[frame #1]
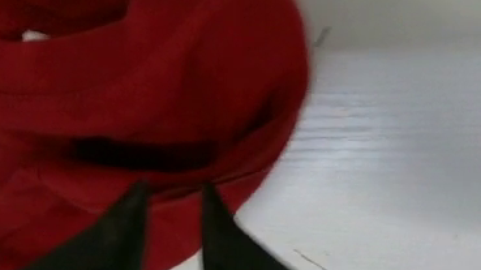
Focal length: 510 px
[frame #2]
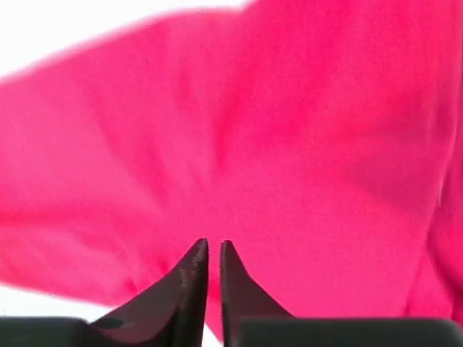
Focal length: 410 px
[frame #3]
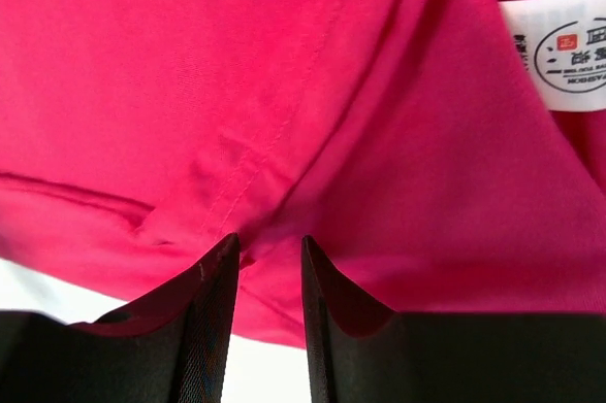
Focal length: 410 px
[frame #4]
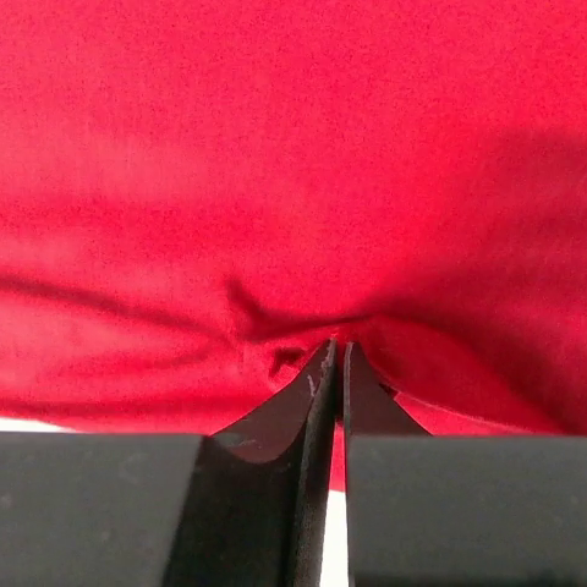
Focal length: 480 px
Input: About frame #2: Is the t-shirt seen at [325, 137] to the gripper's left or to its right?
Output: right
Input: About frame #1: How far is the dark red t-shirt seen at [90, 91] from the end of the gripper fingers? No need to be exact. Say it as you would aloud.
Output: forty millimetres
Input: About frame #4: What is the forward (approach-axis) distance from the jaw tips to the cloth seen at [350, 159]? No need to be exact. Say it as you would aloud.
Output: thirty-seven millimetres
